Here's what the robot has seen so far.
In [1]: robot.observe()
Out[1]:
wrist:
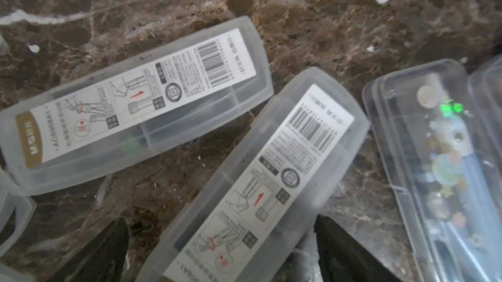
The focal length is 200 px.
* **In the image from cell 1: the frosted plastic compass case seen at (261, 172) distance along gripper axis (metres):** 0.009
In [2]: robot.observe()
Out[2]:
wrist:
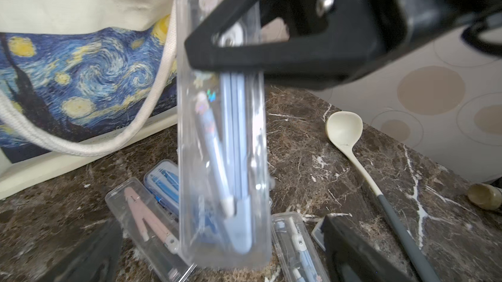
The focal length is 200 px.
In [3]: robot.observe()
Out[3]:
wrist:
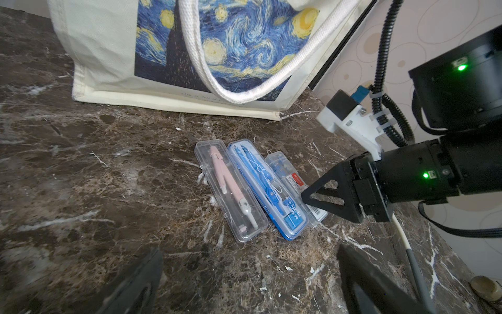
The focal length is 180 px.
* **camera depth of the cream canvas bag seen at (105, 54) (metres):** 0.188
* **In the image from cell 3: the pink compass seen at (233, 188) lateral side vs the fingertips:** left
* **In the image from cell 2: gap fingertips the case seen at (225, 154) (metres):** 0.033
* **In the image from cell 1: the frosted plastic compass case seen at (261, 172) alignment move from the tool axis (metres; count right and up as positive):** 0.019, 0.025
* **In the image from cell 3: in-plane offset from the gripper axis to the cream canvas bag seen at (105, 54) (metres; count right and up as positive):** -0.153, 0.095
